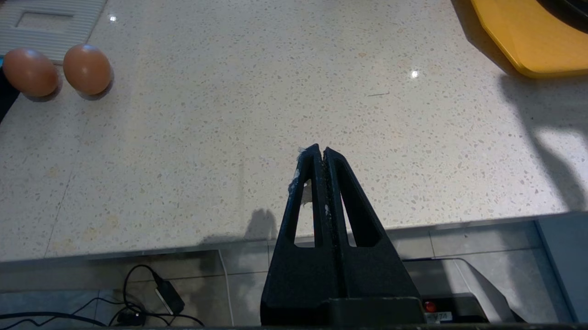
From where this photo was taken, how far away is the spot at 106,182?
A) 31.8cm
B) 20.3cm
A
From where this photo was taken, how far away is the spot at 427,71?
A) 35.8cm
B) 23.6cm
A
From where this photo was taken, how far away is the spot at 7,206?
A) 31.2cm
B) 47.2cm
A
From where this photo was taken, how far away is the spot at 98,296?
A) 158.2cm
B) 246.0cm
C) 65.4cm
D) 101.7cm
D
